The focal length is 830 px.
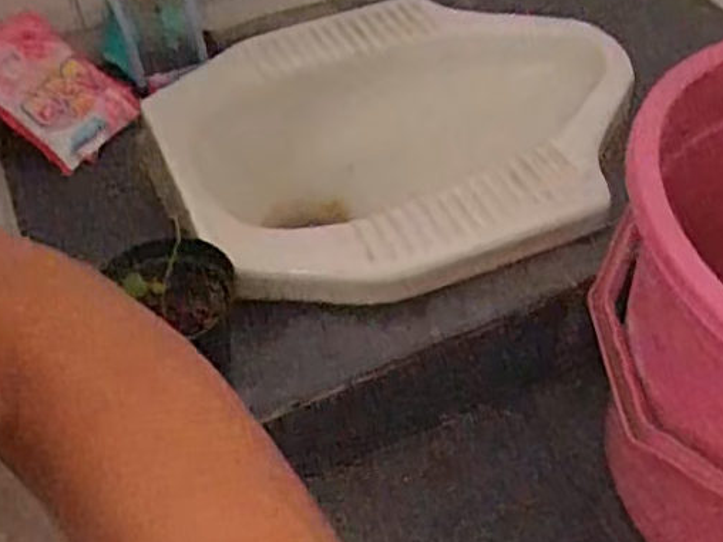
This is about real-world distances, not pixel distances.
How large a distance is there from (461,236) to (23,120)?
15.96 inches

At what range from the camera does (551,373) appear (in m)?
0.66

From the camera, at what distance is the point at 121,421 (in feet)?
0.79

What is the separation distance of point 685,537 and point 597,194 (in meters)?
0.28

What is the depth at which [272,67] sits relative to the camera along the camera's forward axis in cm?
79.1

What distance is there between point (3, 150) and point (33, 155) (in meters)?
0.02

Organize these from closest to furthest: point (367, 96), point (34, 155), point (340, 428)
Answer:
1. point (340, 428)
2. point (34, 155)
3. point (367, 96)

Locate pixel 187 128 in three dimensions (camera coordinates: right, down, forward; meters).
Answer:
(-0.172, -0.141, 0.820)

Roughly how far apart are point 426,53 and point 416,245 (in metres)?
0.30

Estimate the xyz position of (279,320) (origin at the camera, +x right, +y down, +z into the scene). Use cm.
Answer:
(-6.3, 3.8, 63.9)

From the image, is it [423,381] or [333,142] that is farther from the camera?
[333,142]

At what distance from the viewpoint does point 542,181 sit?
69.4 centimetres

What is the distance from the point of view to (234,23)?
33.40 inches

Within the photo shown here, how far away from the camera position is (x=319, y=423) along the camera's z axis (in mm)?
628

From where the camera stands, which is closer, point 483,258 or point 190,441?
point 190,441

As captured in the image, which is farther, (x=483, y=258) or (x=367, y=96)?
(x=367, y=96)

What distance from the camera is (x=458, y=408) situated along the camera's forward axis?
649mm

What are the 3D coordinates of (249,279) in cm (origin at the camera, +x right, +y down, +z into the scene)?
(-8.5, 0.6, 63.3)

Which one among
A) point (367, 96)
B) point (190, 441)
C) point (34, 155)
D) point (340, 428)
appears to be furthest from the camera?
point (367, 96)

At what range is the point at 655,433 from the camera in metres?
0.51

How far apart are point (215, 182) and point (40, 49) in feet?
0.70

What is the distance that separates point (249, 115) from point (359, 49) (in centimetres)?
12.9

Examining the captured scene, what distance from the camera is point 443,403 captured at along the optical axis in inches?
25.45
